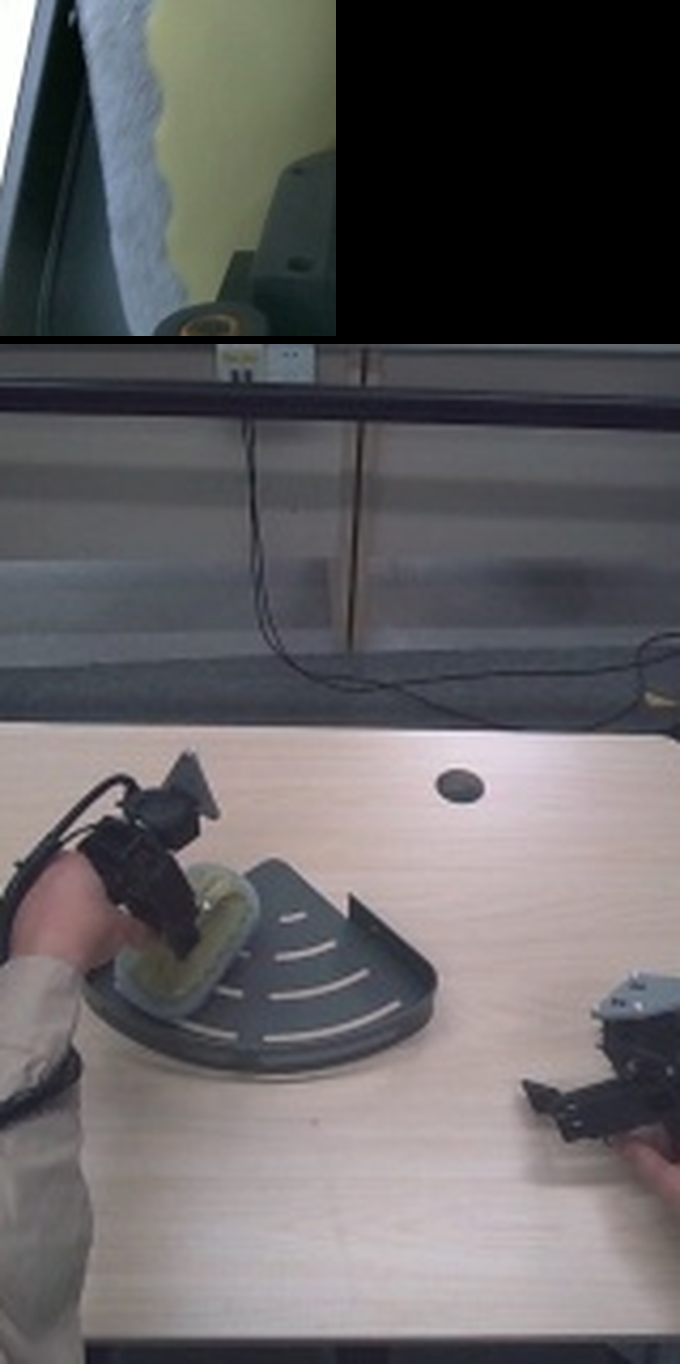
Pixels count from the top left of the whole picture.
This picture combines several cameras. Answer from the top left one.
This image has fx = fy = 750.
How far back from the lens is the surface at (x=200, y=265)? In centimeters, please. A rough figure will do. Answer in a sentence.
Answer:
From where the picture was taken, the surface at (x=200, y=265) is about 14 centimetres away.
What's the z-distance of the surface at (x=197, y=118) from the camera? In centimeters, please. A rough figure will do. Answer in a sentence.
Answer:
The depth of the surface at (x=197, y=118) is 12 centimetres.
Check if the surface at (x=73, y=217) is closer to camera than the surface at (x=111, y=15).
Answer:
No.
